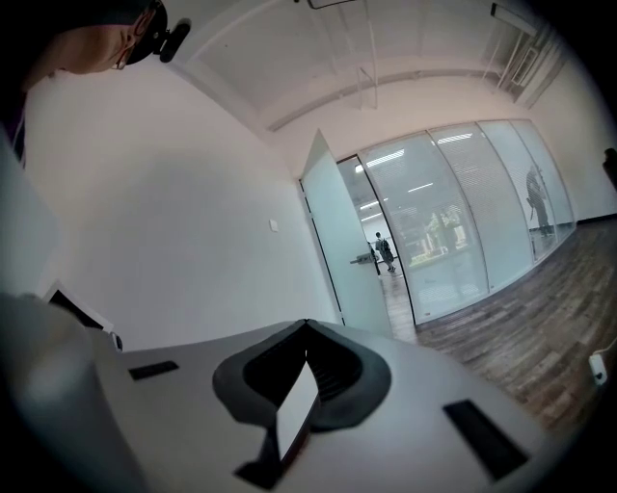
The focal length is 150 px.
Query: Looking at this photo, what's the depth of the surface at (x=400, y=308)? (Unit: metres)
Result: 1.9 meters
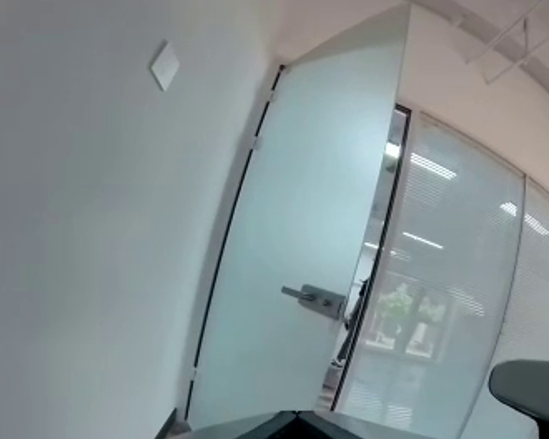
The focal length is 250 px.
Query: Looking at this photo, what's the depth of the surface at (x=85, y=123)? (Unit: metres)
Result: 0.4 meters
